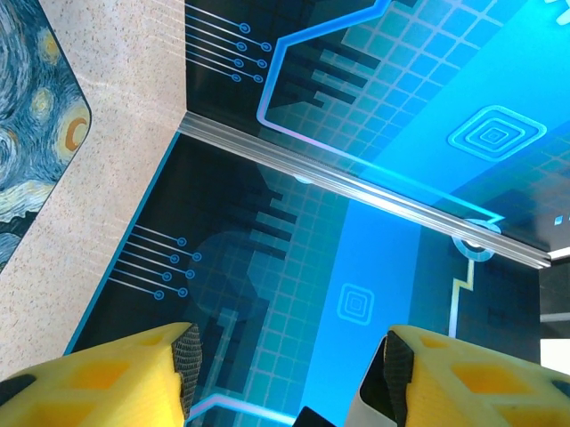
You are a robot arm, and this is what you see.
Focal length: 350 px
point [486, 330] or point [72, 274] farther away - point [486, 330]
measured depth of point [510, 124] - 22.0in
distance from point [315, 305] to point [255, 331] - 5.3in
proximity winner point [329, 86] vs point [312, 324] - point [329, 86]
depth of point [255, 331] - 26.5in
point [315, 305] camera range - 28.3in
Euclidean point [510, 124]–point [72, 274] - 27.3in
point [486, 330] / point [312, 324] distance - 16.6in
